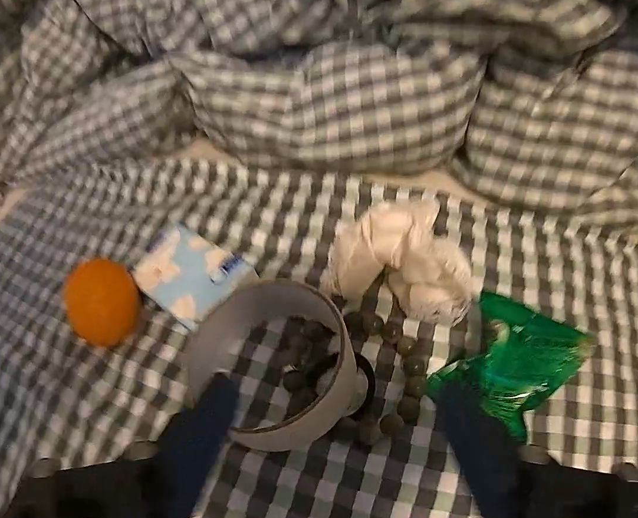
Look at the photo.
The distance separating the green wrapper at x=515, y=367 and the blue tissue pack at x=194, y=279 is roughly 0.182 meters.
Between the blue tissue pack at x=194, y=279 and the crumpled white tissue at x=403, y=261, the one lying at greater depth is the blue tissue pack.
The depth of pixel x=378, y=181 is 0.282 meters.
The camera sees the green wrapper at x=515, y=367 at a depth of 0.150 meters.
